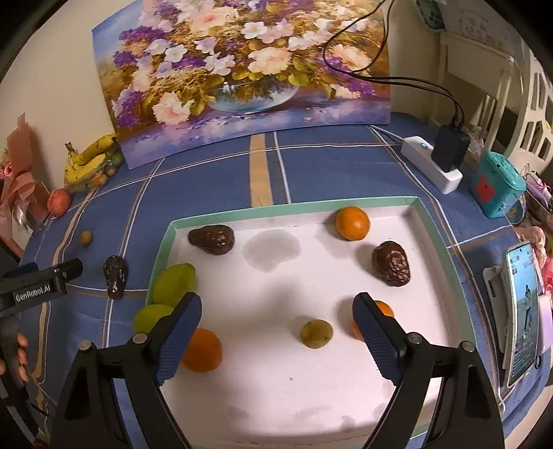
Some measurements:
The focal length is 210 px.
[request] Need to know the nearer one: the spot at pixel (227, 327) or the spot at pixel (399, 86). Tell me briefly.
[reply] The spot at pixel (227, 327).
[request] What is the depth value of the spot at pixel (194, 173)? Tell me briefly.
[reply] Somewhere near 319 millimetres.
[request] Which is farther away in this picture, the spot at pixel (235, 417) or the spot at pixel (205, 118)? Answer in a sentence.
[reply] That would be the spot at pixel (205, 118).
[request] Range to the spot at pixel (376, 124)? Tell me briefly.
[reply] Around 363 millimetres.
[request] Please report the distance between the lens and the spot at pixel (144, 179). Answer in a sentence.
[reply] I'd say 342 millimetres.
